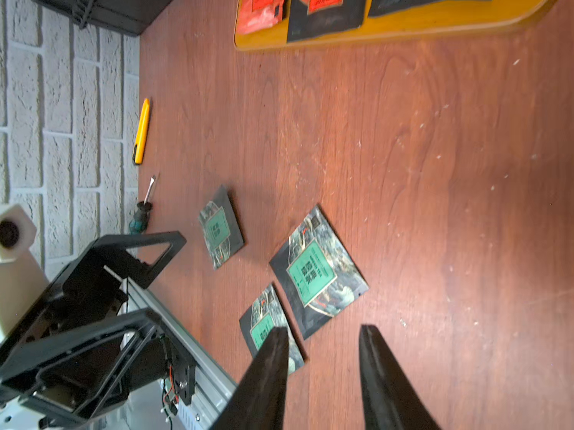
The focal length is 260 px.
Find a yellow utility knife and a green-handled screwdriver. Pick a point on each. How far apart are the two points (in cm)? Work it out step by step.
Yellow utility knife: at (141, 134), depth ≈ 55.6 cm
Green-handled screwdriver: at (139, 224), depth ≈ 55.5 cm
Gap across the image ≈ 17.9 cm
Depth gap = 55.6 - 55.5 = 0.1 cm
Total distance = √(gap across the image² + depth gap²) = √(17.9² + 0.1²) = 17.9 cm
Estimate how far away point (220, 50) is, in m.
0.340
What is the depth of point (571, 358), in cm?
12.6
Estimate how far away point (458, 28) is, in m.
0.145
